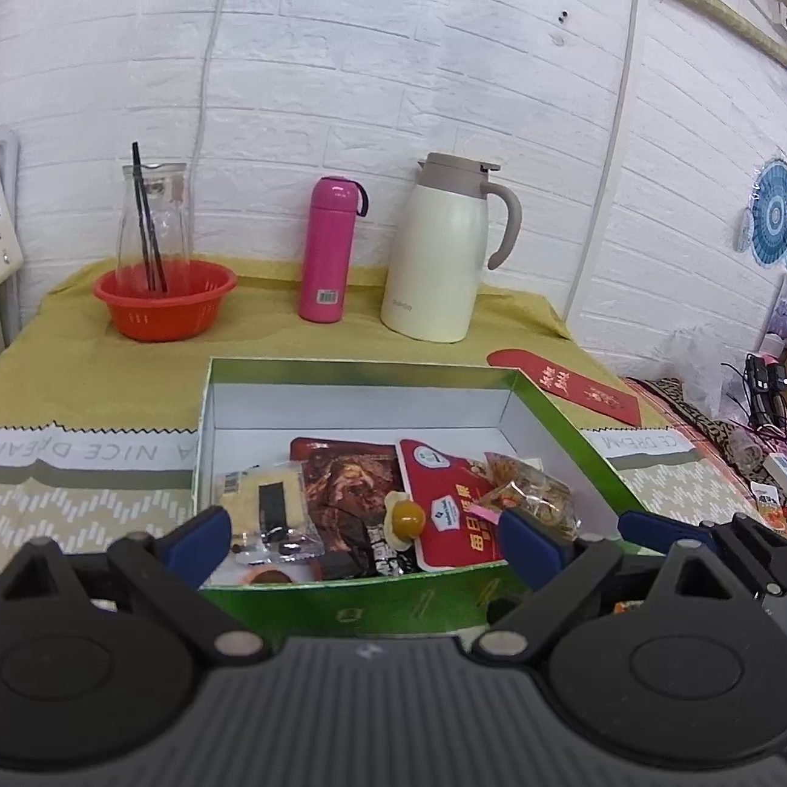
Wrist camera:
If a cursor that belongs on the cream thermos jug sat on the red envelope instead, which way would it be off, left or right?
Right

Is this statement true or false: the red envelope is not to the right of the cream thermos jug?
False

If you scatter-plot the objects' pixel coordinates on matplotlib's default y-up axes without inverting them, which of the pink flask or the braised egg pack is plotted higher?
The braised egg pack

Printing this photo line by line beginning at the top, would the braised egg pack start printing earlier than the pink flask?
No

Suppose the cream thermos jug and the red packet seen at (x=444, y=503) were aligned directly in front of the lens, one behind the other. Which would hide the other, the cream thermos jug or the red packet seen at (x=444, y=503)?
The red packet

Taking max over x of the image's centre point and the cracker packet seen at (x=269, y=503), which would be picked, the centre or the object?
The centre

